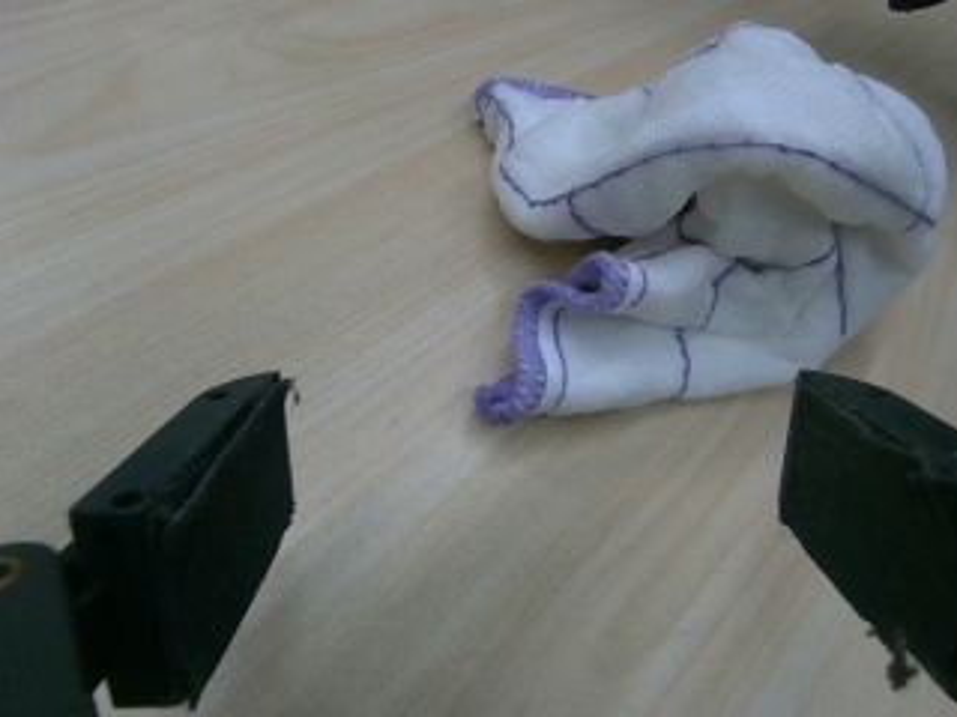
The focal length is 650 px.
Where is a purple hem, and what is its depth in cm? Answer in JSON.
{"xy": [590, 291], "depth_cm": 14.4}
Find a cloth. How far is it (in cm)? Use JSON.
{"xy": [758, 162], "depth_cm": 12.9}
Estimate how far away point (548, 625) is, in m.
0.119
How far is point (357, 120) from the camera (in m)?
0.193
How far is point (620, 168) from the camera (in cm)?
14.2
